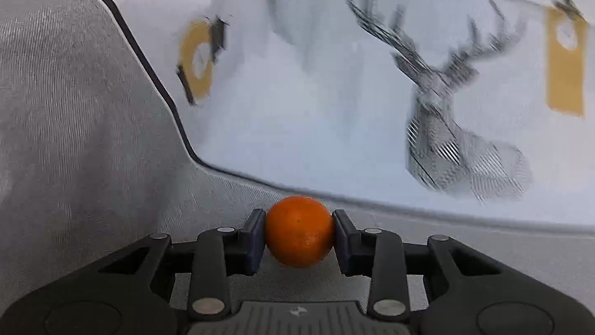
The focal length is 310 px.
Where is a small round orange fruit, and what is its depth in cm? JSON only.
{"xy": [298, 232], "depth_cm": 13.0}
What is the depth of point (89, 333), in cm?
4.2
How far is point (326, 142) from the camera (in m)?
0.247
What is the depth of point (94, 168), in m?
0.127
